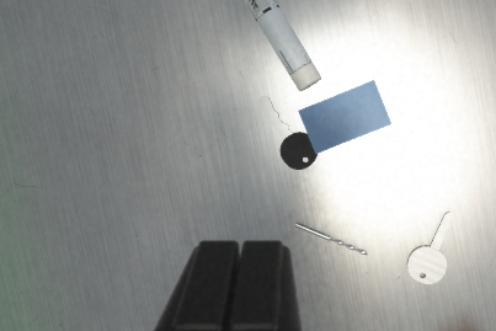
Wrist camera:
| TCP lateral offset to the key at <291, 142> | 7 mm right |
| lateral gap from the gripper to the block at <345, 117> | 39 mm right |
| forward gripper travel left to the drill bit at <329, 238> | 159 mm |
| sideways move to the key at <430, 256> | 99 mm right |
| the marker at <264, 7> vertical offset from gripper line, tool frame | 25 mm up |
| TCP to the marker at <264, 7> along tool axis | 200 mm |
